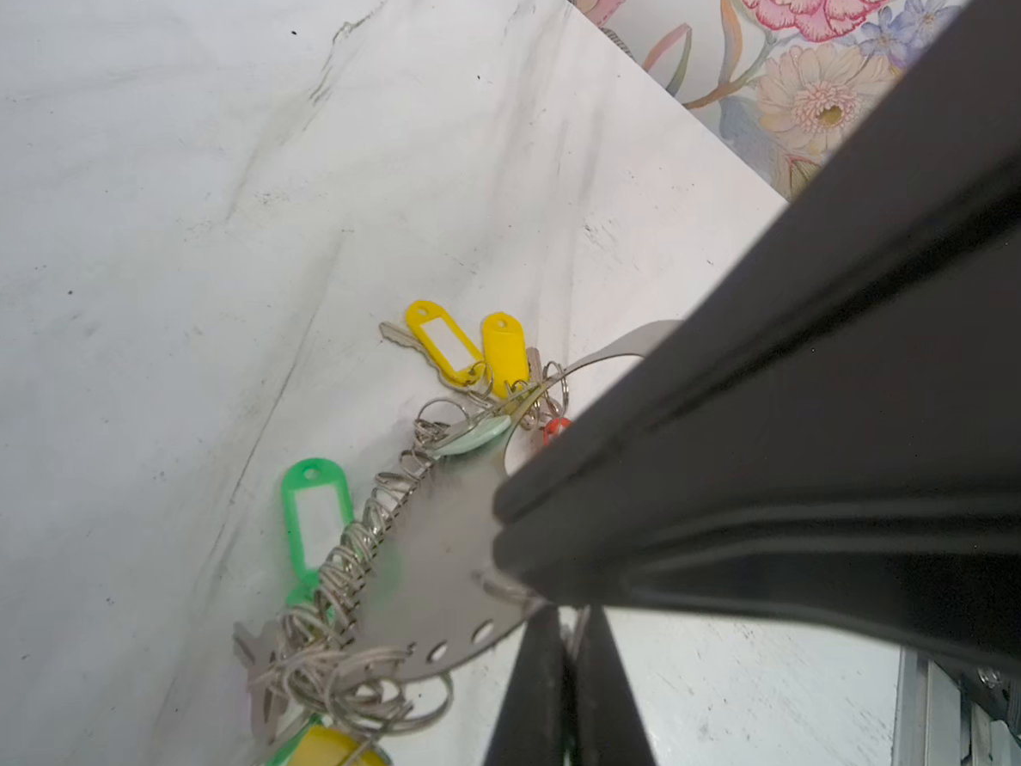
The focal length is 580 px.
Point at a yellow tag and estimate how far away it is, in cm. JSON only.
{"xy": [453, 352], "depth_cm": 28.2}
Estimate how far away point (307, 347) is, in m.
0.248
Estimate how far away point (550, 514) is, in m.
0.061
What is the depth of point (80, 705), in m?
0.157
